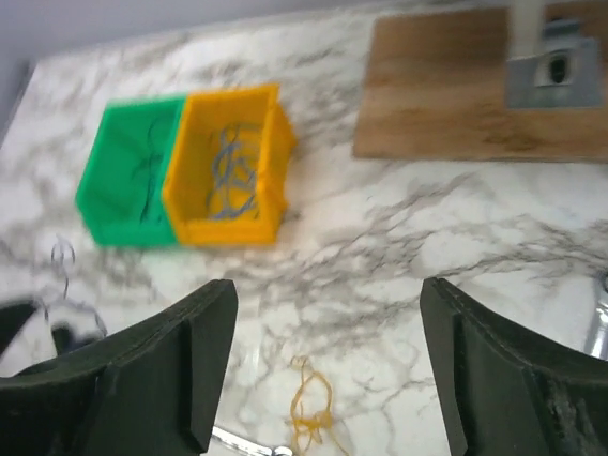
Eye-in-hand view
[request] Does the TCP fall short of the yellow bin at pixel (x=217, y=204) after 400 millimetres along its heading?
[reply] no
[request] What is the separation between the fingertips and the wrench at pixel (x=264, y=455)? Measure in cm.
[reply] about 33.3 centimetres
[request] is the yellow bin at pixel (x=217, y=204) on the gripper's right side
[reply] no
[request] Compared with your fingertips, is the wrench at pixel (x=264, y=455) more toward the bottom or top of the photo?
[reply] bottom
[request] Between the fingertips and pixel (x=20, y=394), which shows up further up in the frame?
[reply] the fingertips
